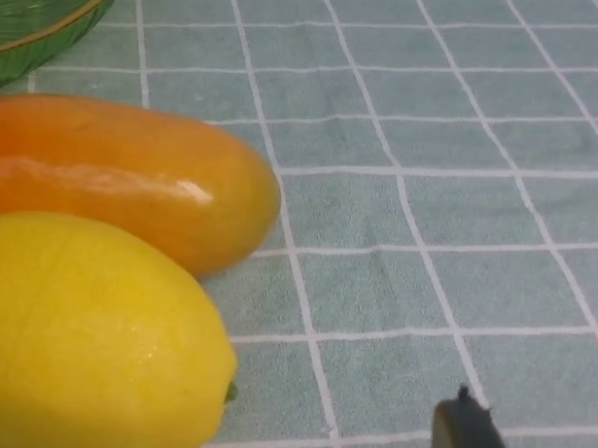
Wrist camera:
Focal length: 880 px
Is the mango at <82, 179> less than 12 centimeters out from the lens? No.
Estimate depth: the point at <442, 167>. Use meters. Roughly 0.360 meters from the viewpoint.
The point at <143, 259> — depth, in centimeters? The camera is 22.0 centimeters from the point at <143, 259>.
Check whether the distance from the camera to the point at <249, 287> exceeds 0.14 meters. Yes.
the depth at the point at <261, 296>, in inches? Looks like 11.6 inches.
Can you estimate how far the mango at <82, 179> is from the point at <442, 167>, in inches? 6.5 inches or so.
